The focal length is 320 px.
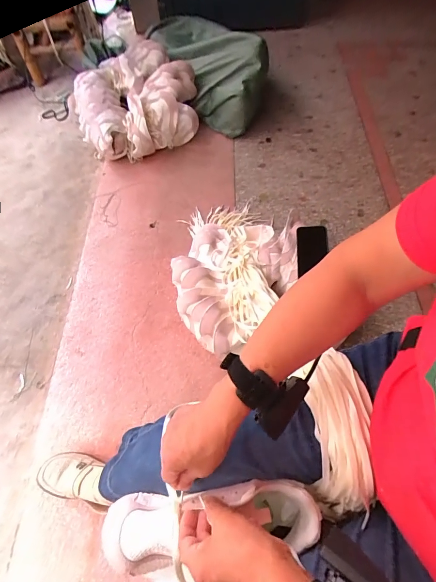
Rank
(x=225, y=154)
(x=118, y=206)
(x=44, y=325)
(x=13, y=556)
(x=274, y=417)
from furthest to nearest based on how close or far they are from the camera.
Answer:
(x=225, y=154), (x=118, y=206), (x=44, y=325), (x=13, y=556), (x=274, y=417)

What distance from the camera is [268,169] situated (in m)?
1.229

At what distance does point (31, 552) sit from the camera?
0.705 meters

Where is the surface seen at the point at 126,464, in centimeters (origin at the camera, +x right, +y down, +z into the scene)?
(-16.3, 30.7, 57.1)

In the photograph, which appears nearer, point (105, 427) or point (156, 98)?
point (105, 427)

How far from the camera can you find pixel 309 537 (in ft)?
1.220

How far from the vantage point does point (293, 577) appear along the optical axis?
0.263 meters

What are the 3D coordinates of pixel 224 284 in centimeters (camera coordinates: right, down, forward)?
(1.7, -1.5, 82.3)

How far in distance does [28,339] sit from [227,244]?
0.650 m

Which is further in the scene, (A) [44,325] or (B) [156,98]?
(B) [156,98]

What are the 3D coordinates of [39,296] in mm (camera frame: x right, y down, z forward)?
(-561, 16, 1016)

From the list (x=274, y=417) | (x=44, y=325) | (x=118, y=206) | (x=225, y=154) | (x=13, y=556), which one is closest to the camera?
(x=274, y=417)

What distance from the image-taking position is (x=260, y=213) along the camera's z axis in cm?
110.9

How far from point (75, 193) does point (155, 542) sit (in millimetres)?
1186

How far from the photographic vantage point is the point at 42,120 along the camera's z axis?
4.797ft

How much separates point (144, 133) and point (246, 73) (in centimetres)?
42.7

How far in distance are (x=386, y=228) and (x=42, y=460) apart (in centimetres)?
90.2

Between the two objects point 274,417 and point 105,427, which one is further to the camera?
point 105,427

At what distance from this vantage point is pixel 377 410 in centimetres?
36.7

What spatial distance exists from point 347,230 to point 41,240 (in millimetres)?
1050

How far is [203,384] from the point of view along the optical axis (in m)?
0.849

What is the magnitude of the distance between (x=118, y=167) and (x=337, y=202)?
82.9cm

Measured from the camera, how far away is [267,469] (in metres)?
0.397
